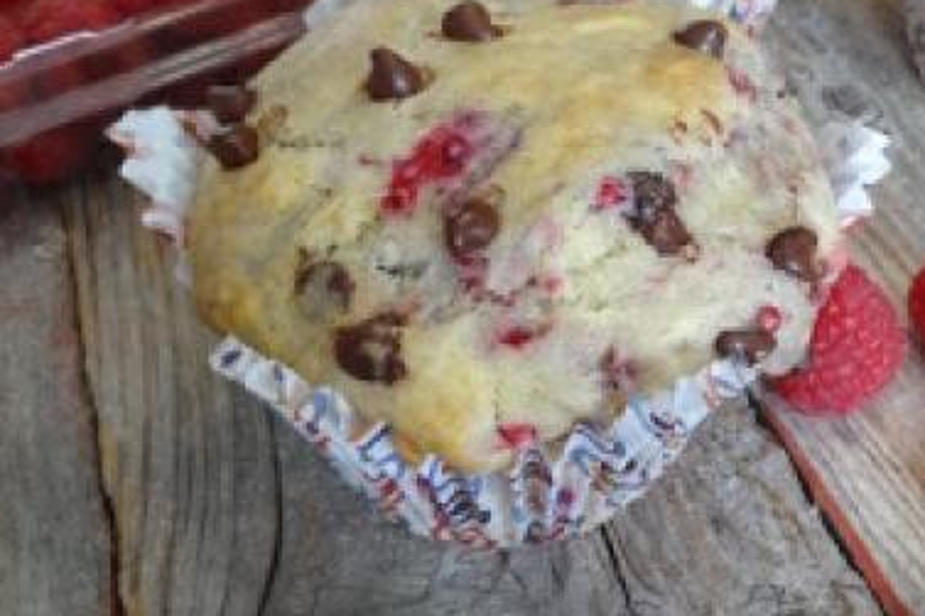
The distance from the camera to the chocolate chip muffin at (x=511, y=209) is 25 cm.
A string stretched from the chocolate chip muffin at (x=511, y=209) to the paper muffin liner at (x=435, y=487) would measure 3 cm.
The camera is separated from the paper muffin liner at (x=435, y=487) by 26 cm.
